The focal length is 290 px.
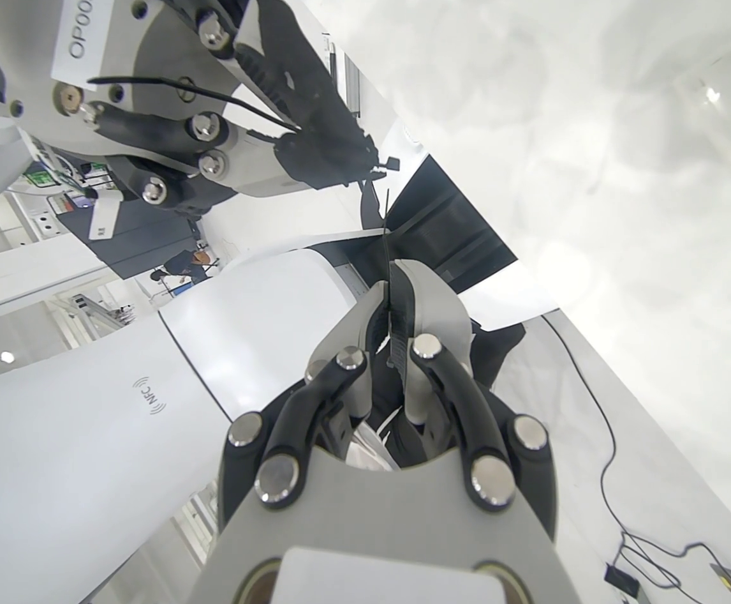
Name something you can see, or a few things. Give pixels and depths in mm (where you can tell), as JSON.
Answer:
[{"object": "zip tie", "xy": [392, 164]}, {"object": "black strip", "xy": [387, 230], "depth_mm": 745}]

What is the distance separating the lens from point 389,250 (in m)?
0.713

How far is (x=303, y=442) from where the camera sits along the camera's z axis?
69mm

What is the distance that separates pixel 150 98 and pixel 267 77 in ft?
0.190

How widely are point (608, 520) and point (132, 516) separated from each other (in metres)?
1.743

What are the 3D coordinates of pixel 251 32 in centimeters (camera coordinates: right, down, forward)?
(-4.0, -9.5, 9.6)

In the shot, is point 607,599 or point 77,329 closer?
point 607,599

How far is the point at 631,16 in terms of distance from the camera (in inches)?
4.74

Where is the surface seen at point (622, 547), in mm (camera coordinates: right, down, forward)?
(1137, 1070, 1254)

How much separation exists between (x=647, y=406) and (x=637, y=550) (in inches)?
64.74

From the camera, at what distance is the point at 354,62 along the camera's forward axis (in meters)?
0.259

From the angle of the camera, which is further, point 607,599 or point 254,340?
point 607,599

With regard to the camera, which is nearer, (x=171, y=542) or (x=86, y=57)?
(x=86, y=57)

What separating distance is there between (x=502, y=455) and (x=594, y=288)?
0.208m

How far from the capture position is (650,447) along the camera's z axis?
36.00 inches

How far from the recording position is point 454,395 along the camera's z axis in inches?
2.98

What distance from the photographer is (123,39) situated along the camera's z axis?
10.5 centimetres

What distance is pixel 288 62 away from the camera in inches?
3.82
